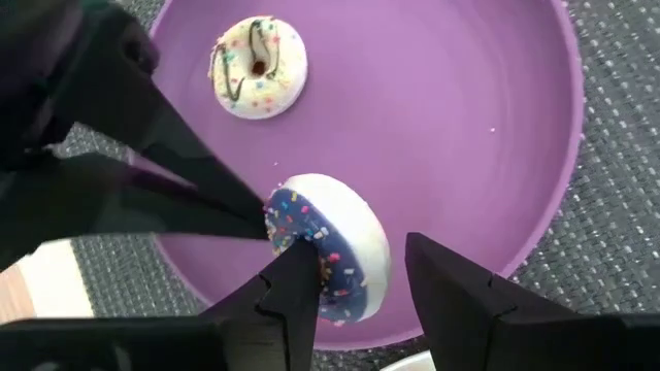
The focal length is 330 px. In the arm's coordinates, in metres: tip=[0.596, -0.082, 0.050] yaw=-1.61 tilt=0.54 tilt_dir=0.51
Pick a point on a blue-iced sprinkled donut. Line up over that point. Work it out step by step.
Blue-iced sprinkled donut: at (317, 211)
Where the gripper would land: (363, 244)
Offset right in the image ~ -0.007 m
Offset up in the image ~ 0.010 m
Image right, in the arm's axes = (cos(yaw), sin(yaw)) = (cos(-1.61), sin(-1.61)) = (-0.039, -0.999)
Image up, in the arm's axes = (-sin(yaw), cos(yaw)) = (0.999, -0.039)
Move = offset right * image right + offset up * image up = -0.007 * (-0.039, -0.999) + 0.010 * (0.999, -0.039) = (0.010, 0.007) m
New position = tip + move = (0.596, -0.082) + (0.010, 0.007) = (0.606, -0.075) m
Length of the move = sqrt(0.010**2 + 0.007**2) = 0.012 m
Lined up before moving (within 0.02 m)? 0.012 < 0.02, so yes
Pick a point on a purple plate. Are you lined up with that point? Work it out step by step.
Purple plate: at (434, 116)
Where the gripper would land: (363, 244)
Offset right in the image ~ 0.023 m
Offset up in the image ~ 0.052 m
Image right, in the arm's axes = (cos(yaw), sin(yaw)) = (cos(-1.61), sin(-1.61)) = (-0.039, -0.999)
Image up, in the arm's axes = (-sin(yaw), cos(yaw)) = (0.999, -0.039)
Move = offset right * image right + offset up * image up = 0.023 * (-0.039, -0.999) + 0.052 * (0.999, -0.039) = (0.051, -0.025) m
New position = tip + move = (0.596, -0.082) + (0.051, -0.025) = (0.647, -0.107) m
Length of the move = sqrt(0.051**2 + (-0.025)**2) = 0.057 m
Lined up (within 0.02 m)? 0.057 >= 0.02, so no
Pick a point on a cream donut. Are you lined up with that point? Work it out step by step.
Cream donut: at (258, 71)
Where the gripper would land: (363, 244)
Offset right in the image ~ -0.056 m
Offset up in the image ~ 0.077 m
Image right, in the arm's axes = (cos(yaw), sin(yaw)) = (cos(-1.61), sin(-1.61)) = (-0.039, -0.999)
Image up, in the arm's axes = (-sin(yaw), cos(yaw)) = (0.999, -0.039)
Move = offset right * image right + offset up * image up = -0.056 * (-0.039, -0.999) + 0.077 * (0.999, -0.039) = (0.079, 0.053) m
New position = tip + move = (0.596, -0.082) + (0.079, 0.053) = (0.675, -0.029) m
Length of the move = sqrt(0.079**2 + 0.053**2) = 0.095 m
Lined up (within 0.02 m)? 0.095 >= 0.02, so no
